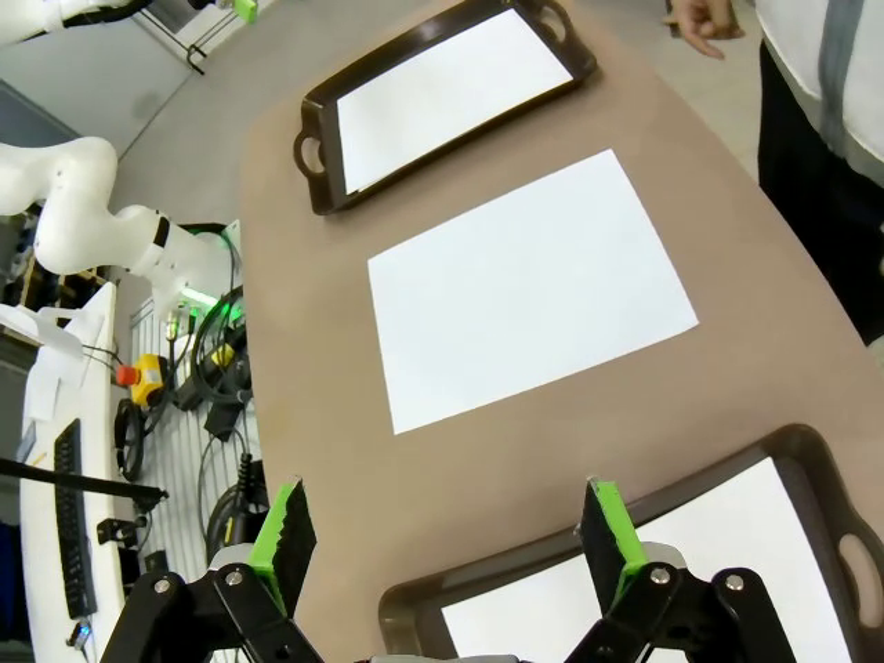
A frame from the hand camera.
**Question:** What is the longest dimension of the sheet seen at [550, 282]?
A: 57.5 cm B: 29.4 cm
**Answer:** B

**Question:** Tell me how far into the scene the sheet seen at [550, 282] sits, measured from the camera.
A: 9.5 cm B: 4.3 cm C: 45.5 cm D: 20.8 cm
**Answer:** C

